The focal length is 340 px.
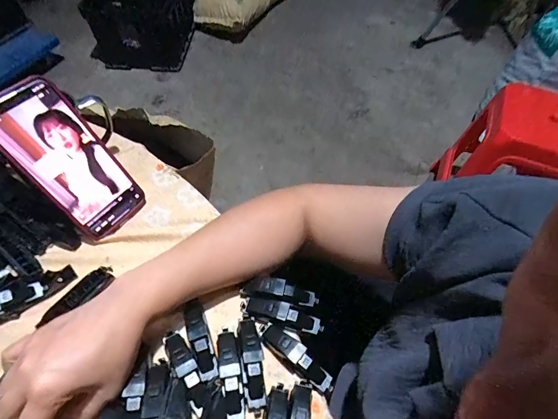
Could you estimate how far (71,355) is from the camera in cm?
25.4

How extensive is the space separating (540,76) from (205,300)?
5.420ft

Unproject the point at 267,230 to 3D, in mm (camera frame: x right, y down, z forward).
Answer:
(-11, 22, 355)

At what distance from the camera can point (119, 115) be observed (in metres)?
0.710

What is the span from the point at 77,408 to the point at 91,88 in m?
1.524

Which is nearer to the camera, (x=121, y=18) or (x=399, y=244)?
(x=399, y=244)

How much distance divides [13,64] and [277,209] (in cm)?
157.8

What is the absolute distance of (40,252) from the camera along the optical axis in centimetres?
36.3

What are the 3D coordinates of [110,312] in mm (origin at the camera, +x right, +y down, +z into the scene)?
(-138, 84, 281)

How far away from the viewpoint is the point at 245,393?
11.73 inches

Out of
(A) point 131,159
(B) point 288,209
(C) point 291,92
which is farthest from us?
(C) point 291,92

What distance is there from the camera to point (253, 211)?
1.205 feet

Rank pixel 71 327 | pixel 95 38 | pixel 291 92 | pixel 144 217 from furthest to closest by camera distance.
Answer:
pixel 95 38 > pixel 291 92 > pixel 144 217 > pixel 71 327

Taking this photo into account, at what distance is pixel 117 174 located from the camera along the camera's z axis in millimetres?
382

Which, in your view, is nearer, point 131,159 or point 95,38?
point 131,159

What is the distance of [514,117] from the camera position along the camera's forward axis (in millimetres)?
1205

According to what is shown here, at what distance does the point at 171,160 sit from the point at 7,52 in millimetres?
1167

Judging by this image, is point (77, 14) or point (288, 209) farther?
point (77, 14)

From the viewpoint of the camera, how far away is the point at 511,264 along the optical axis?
0.727 feet

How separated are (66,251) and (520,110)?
1.394 meters

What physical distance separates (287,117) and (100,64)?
32.77 inches

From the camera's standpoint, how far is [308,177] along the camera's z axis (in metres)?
1.378

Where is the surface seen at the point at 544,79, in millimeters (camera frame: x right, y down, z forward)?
(1070, -524, 1386)
